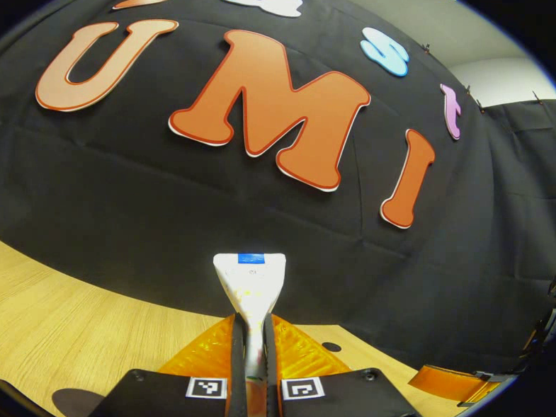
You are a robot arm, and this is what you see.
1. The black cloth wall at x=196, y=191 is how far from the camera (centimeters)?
approximately 39.8 cm
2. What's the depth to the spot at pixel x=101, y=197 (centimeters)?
approximately 33.5 cm
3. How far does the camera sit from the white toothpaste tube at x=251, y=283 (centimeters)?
approximately 12.3 cm
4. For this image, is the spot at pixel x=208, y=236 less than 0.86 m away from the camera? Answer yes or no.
yes
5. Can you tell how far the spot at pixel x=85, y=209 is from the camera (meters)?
approximately 0.326 m
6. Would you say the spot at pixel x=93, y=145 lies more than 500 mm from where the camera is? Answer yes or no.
no
